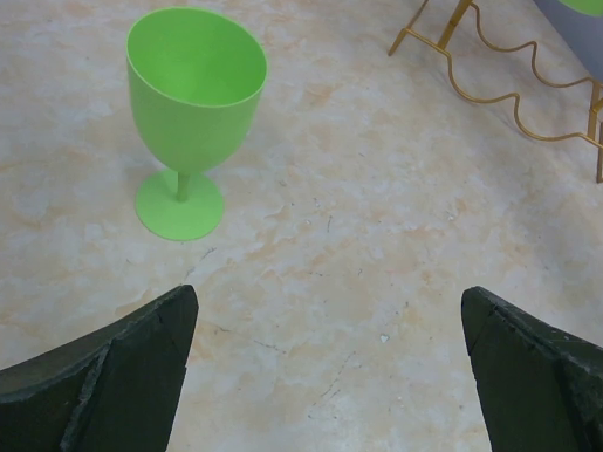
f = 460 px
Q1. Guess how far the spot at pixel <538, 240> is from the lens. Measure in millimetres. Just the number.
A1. 519

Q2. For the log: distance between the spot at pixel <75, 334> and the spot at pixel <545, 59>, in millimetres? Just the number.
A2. 783

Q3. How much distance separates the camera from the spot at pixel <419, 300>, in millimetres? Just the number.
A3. 430

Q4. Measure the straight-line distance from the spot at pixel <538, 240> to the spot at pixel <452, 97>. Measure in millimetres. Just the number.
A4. 221

